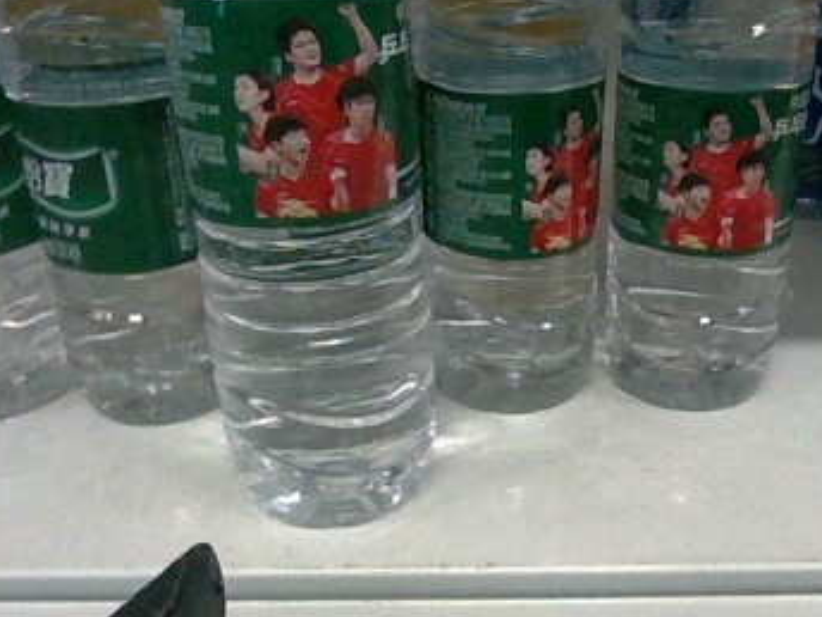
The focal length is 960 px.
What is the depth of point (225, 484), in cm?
30.5
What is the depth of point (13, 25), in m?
0.266
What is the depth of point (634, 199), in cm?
31.3
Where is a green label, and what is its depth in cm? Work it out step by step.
Pixel: (706, 166)
Opposite edges: (618, 162), (797, 174)
Apparent size = √((797 - 618)² + (174 - 162)²) = 179 px
True size ≈ 5.7 cm
Distance = focal length · true size / apparent size = 960 · 5.7 / 179 = 30.6 cm
